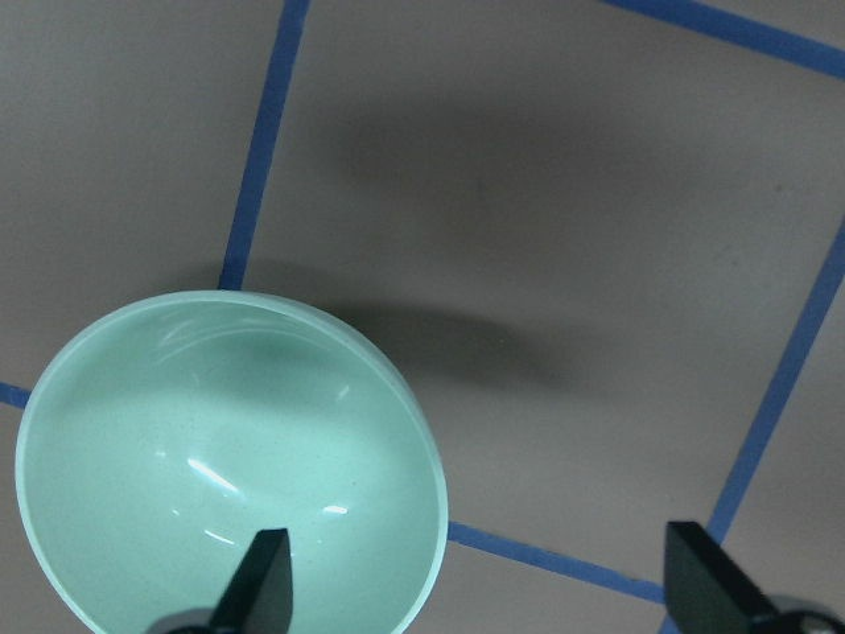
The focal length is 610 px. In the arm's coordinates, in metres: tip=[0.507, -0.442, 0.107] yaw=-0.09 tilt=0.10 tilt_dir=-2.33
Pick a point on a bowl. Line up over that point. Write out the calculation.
Bowl: pixel (203, 419)
Spot straight below the gripper: (472, 405)
Offset right in the picture: about -0.113 m
Offset up in the picture: about -0.002 m
Picture right, in the arm's axes = (cos(yaw), sin(yaw)) = (cos(-0.09), sin(-0.09)) = (0.996, -0.090)
Picture up, in the arm's axes = (-sin(yaw), cos(yaw)) = (0.090, 0.996)
Move = offset right * picture right + offset up * picture up = -0.113 * (0.996, -0.090) + (-0.002) * (0.090, 0.996) = (-0.113, 0.008) m
Goal = tip + move = (0.507, -0.442) + (-0.113, 0.008) = (0.394, -0.434) m
Length of the move = sqrt((-0.113)^2 + 0.008^2) = 0.113 m
Lined up before the move (within 0.02 m)? 0.113 >= 0.02, so no
